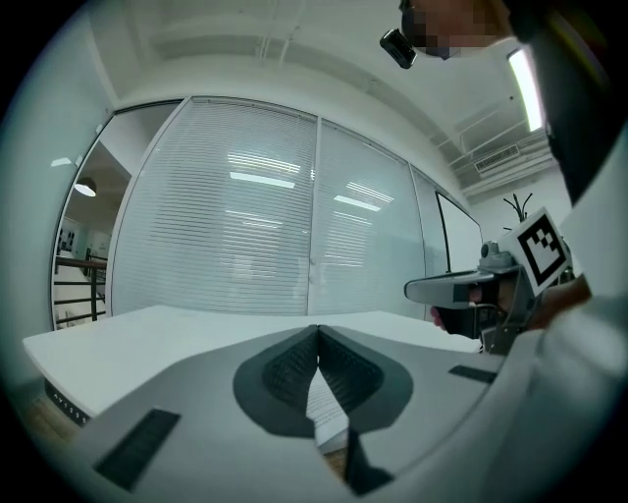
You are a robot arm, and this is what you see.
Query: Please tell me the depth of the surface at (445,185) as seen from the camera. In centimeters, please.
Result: 163.5
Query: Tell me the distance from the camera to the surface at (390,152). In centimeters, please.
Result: 122.0
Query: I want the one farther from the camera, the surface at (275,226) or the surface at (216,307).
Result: surface at (275,226)
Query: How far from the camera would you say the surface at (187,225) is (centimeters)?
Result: 57.9
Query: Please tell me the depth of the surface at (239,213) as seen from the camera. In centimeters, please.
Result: 68.1
